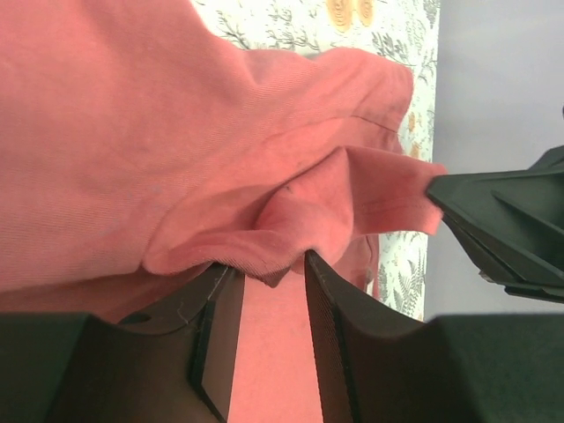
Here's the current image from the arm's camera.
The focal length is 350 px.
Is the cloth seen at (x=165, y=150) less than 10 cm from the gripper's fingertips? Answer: yes
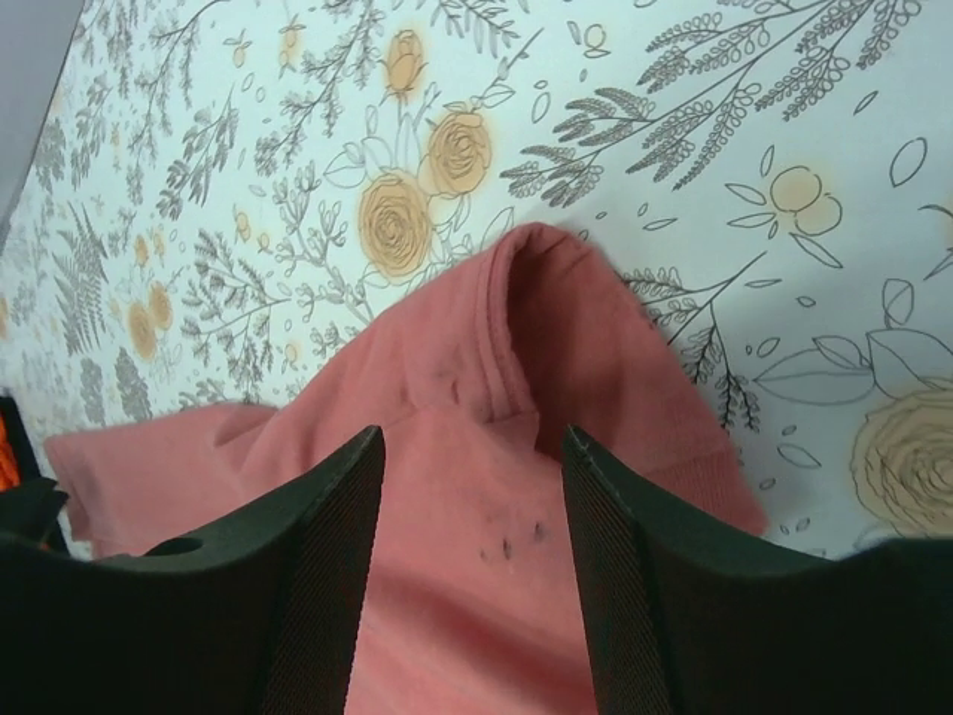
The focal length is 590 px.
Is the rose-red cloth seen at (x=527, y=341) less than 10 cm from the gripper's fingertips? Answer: yes
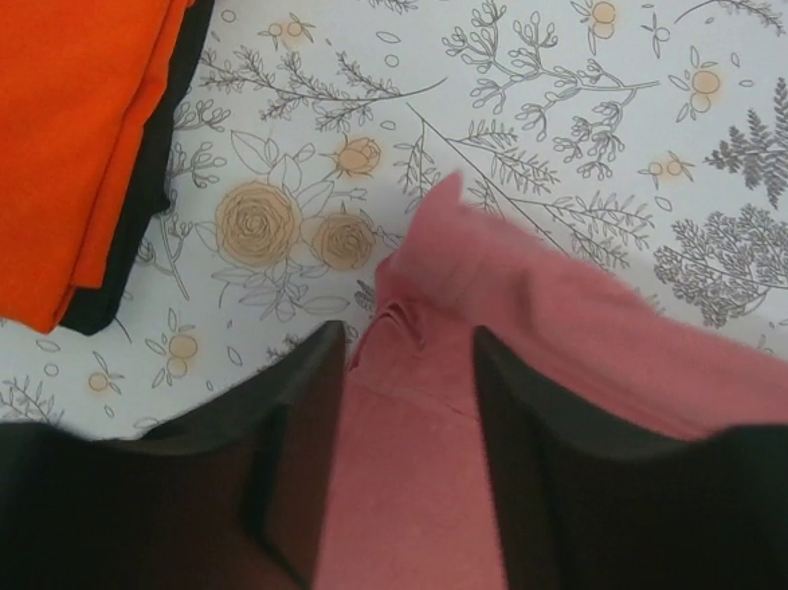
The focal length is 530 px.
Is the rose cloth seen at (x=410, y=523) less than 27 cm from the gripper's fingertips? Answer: yes
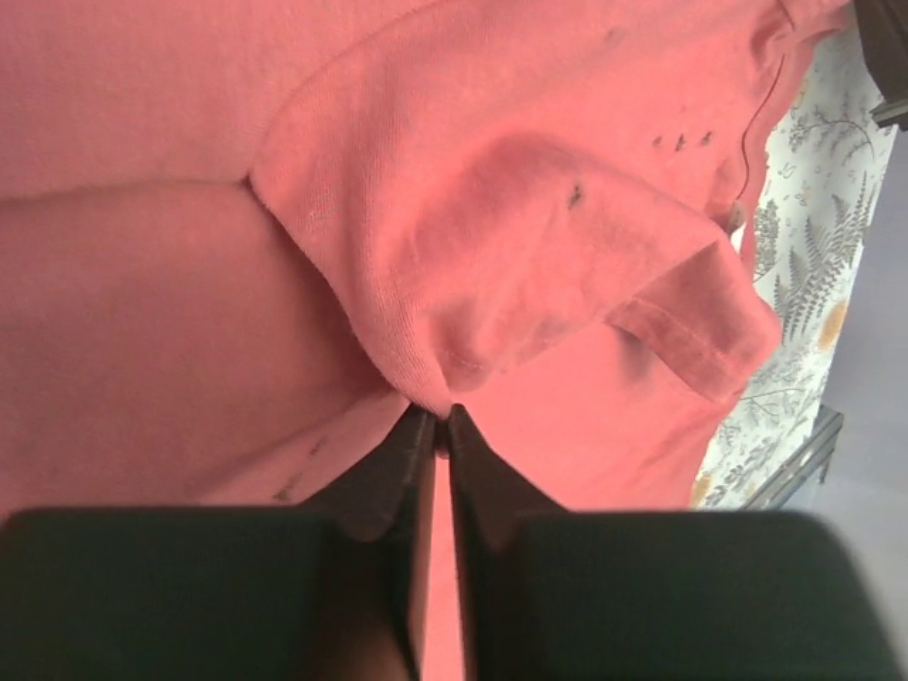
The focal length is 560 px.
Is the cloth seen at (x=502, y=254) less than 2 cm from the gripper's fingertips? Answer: no
